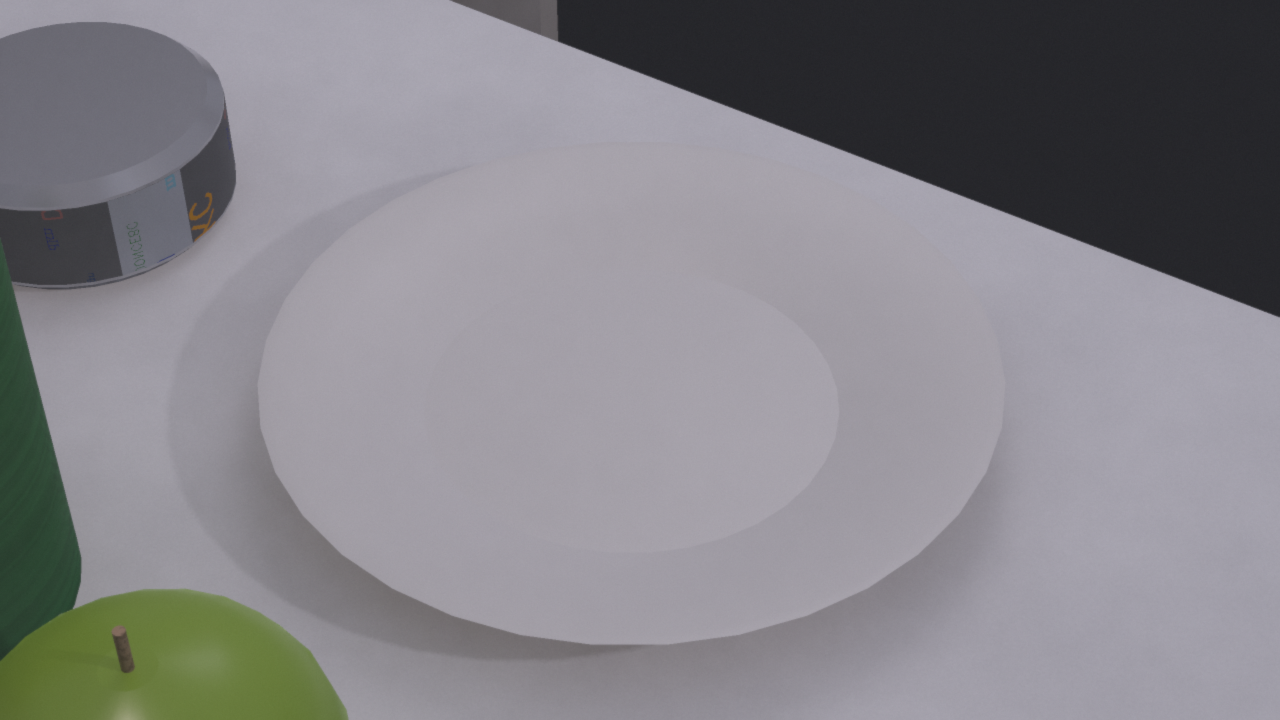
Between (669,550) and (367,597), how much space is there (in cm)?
7.1

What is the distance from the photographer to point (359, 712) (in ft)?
1.565

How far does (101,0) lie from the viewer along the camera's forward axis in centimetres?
69.1

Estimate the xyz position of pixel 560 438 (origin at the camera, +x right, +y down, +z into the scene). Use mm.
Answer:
(-20, 19, 535)

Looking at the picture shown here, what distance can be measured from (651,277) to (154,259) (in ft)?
0.439

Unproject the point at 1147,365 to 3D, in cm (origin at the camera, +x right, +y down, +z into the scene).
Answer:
(13.1, 0.1, 56.1)

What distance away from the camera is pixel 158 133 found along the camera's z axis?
578mm

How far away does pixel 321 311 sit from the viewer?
554mm

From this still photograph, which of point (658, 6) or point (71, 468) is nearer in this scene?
point (71, 468)

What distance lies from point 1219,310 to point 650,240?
0.153 m

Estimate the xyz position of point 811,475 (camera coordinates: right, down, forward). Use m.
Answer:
(0.042, 0.028, 0.526)

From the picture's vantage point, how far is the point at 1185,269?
5.407ft

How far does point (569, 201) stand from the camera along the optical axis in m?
0.593

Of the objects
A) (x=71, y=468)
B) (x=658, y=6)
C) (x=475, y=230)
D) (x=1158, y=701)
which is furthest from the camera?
(x=658, y=6)

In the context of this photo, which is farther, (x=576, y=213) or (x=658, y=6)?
(x=658, y=6)

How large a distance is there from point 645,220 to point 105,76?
154 millimetres

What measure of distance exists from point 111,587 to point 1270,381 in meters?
0.293

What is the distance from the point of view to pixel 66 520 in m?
0.494

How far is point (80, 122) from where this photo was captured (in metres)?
0.582

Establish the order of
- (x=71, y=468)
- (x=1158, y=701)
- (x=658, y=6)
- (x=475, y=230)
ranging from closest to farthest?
(x=1158, y=701) → (x=71, y=468) → (x=475, y=230) → (x=658, y=6)

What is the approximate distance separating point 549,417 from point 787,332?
0.069 metres

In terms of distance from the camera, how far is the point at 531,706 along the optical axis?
478 millimetres
